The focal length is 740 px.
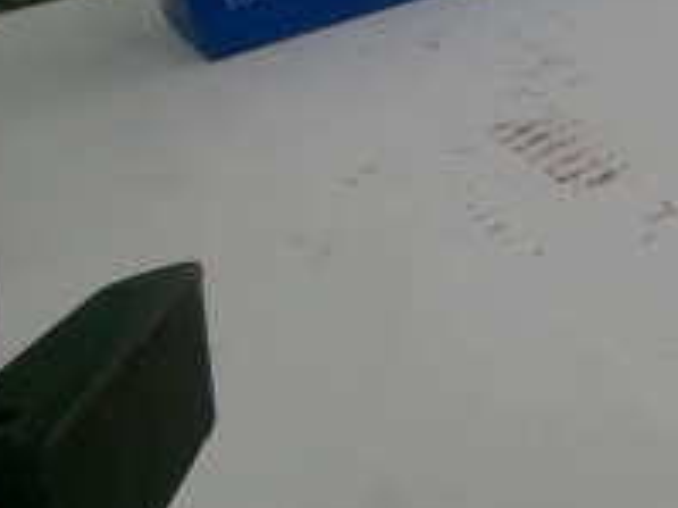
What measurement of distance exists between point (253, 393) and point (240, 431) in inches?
0.68

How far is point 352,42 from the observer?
0.54 meters

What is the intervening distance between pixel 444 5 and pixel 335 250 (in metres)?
0.30

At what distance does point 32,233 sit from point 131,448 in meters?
0.37

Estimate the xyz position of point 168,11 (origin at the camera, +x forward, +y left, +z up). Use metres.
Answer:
(0.612, 0.131, 0.192)

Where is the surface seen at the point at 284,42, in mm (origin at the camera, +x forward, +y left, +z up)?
(564, 38, 158)

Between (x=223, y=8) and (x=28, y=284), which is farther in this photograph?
(x=223, y=8)

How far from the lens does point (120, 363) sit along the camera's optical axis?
0.260 ft

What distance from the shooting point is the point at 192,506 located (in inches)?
10.10

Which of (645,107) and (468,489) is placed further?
(645,107)

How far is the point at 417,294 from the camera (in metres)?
0.31

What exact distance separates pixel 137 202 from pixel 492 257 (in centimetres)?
20.7

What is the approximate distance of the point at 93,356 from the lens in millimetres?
79

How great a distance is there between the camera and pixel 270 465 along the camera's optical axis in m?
0.26

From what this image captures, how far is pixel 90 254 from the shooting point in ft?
1.30

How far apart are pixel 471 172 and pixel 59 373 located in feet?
1.04

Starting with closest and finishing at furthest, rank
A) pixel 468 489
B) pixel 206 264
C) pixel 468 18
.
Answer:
pixel 468 489, pixel 206 264, pixel 468 18

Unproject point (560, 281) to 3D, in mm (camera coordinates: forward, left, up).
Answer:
(298, -92, -11)

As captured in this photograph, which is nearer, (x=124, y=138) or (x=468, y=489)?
(x=468, y=489)

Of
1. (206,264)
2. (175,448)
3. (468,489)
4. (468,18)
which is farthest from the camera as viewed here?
(468,18)

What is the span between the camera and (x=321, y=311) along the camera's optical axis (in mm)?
318

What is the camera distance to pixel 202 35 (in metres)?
0.55

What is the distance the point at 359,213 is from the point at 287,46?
237mm
